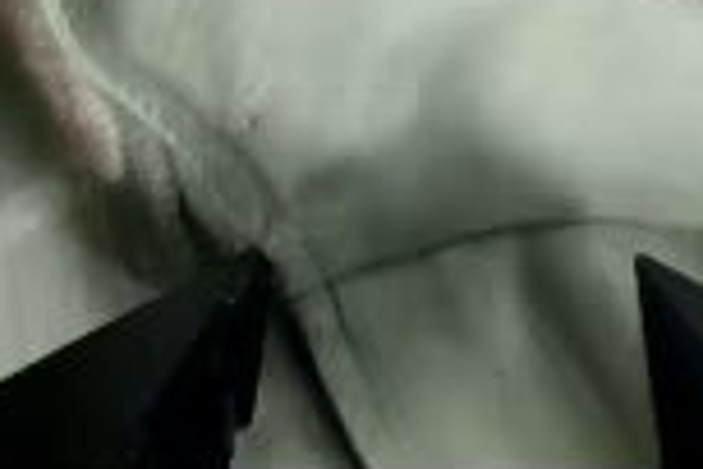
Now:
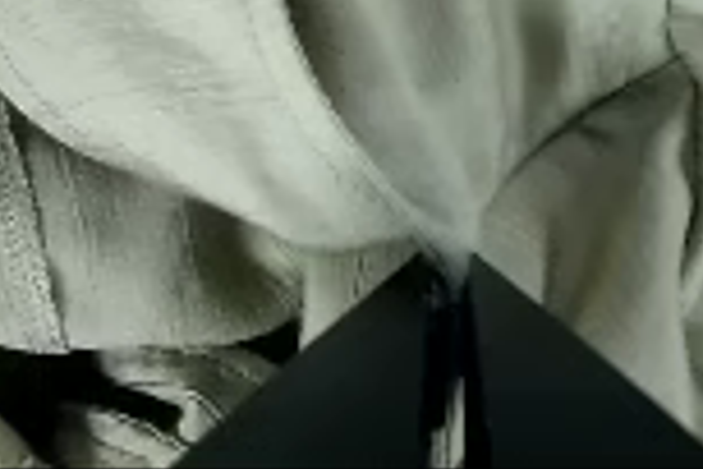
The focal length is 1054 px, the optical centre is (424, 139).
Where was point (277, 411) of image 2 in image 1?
on the gripper
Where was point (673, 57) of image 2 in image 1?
out of view
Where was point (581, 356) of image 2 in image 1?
on the gripper
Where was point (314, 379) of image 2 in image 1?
on the gripper
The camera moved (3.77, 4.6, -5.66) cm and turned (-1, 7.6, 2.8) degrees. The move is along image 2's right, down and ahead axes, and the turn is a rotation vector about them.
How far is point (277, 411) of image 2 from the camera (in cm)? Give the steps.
In image 1: it moves with the camera, so can't triangulate
Depth ~ 13.3 cm
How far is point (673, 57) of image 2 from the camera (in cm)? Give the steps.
In image 1: out of view, so can't triangulate
Depth ~ 26.1 cm
